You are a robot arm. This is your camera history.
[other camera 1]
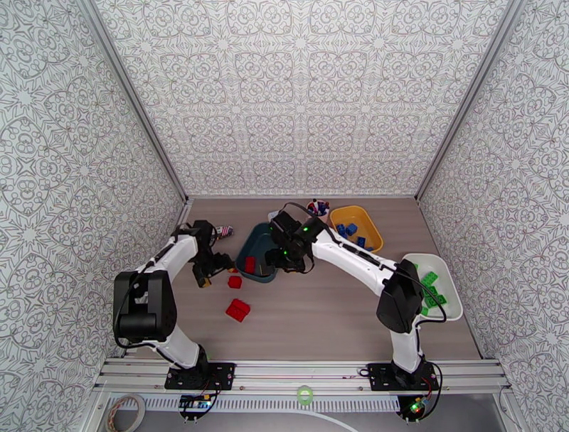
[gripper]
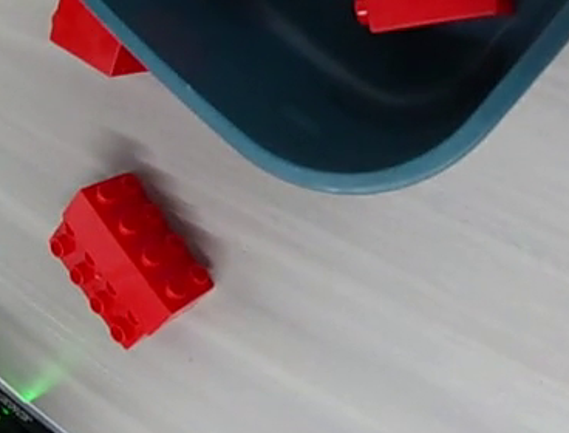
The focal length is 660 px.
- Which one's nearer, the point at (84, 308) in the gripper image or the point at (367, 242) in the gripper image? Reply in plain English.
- The point at (84, 308) in the gripper image and the point at (367, 242) in the gripper image differ in depth, and the closer of them is the point at (367, 242) in the gripper image.
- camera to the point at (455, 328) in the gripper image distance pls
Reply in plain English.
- Along the camera's viewing axis, the point at (455, 328) in the gripper image is 9.0 inches out.
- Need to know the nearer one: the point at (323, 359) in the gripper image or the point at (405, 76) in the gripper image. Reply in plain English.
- Measured from the camera, the closer of the point at (323, 359) in the gripper image and the point at (405, 76) in the gripper image is the point at (405, 76) in the gripper image.
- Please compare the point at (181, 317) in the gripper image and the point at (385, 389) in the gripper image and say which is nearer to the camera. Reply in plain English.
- In the comparison between the point at (181, 317) in the gripper image and the point at (385, 389) in the gripper image, the closer to the camera is the point at (385, 389) in the gripper image.
